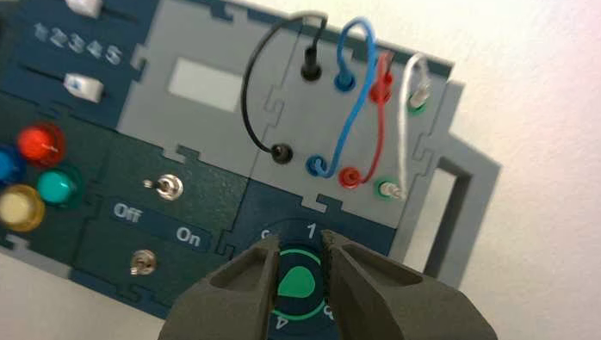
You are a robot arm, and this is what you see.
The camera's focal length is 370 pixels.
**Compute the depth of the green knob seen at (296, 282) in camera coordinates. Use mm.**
212 mm

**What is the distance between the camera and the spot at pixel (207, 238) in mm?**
237 mm

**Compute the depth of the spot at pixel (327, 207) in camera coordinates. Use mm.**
234 mm

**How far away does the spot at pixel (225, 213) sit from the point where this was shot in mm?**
237 mm

